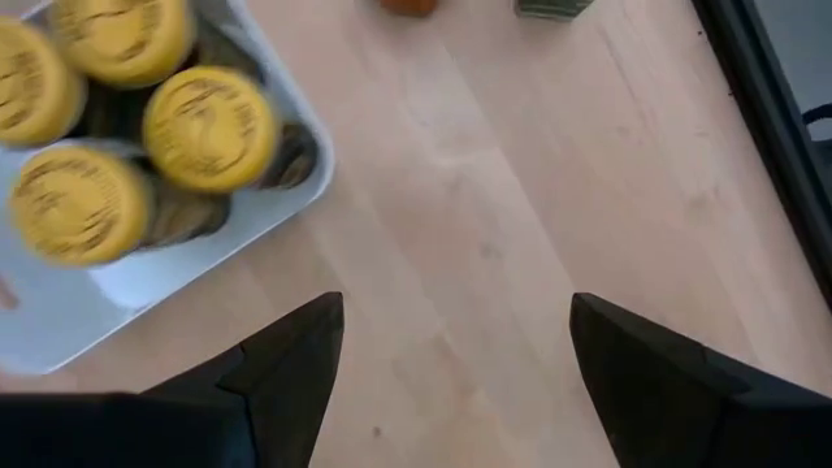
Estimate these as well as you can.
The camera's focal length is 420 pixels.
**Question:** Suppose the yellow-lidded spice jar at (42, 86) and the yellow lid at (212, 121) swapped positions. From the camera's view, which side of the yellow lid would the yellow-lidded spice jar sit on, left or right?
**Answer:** right

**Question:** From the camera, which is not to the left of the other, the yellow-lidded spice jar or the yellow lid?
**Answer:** the yellow lid

